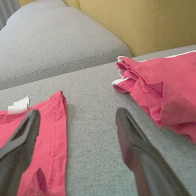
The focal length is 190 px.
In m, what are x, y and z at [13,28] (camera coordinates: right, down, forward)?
(-0.440, -0.363, 0.934)

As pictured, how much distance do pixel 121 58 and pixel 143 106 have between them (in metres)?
0.097

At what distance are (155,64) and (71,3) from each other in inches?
62.61

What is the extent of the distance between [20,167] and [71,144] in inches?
4.59

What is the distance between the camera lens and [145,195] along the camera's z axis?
2.78 inches

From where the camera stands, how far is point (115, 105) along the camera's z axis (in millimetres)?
240

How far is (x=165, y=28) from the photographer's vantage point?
49.3cm

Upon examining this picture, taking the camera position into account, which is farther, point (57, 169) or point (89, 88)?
point (89, 88)

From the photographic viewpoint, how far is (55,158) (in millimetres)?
174

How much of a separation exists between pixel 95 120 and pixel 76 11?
39.06 inches

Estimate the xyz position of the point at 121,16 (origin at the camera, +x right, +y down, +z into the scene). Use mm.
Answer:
(75, -268, 627)

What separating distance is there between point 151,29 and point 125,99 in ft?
1.091

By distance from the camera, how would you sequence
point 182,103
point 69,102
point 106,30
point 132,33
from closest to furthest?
point 182,103 → point 69,102 → point 132,33 → point 106,30

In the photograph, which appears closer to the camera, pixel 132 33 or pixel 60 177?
pixel 60 177

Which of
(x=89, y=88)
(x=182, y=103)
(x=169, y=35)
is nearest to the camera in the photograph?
(x=182, y=103)

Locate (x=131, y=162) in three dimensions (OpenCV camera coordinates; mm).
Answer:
(15, 29, 86)

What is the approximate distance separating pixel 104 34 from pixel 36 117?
1.888 feet

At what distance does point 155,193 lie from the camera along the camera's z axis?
0.213ft

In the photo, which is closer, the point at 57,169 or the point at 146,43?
the point at 57,169

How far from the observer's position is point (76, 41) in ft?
1.902

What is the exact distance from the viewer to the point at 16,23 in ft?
3.467

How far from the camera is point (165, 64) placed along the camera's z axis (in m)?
0.238

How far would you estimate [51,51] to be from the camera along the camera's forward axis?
1.798 ft
